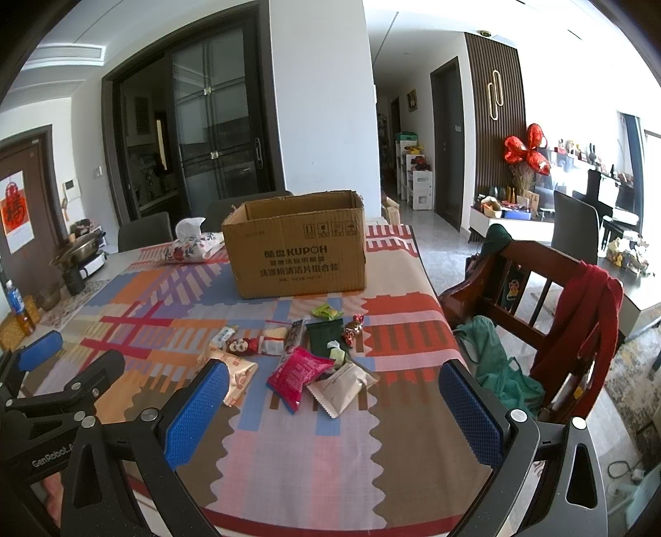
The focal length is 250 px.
Q: Could you check which is nearer to the camera, the spot at pixel (246,194) or the spot at pixel (369,99)?
A: spot at pixel (369,99)
Q: If I'm looking through this camera, how far away is the spot at pixel (280,148) (metres)? Roughly is fine.
A: 1.4
Q: How far back from the lens is the spot at pixel (449,124) (metres)? Roughly is fine.
A: 2.5
Q: between the spot at pixel (324,168) and the spot at pixel (206,451) which is further from camera
A: spot at pixel (324,168)
Q: Next, the distance between the spot at pixel (206,451) and the spot at pixel (324,168). Give it in metres. Roughly is fine.
A: 1.5
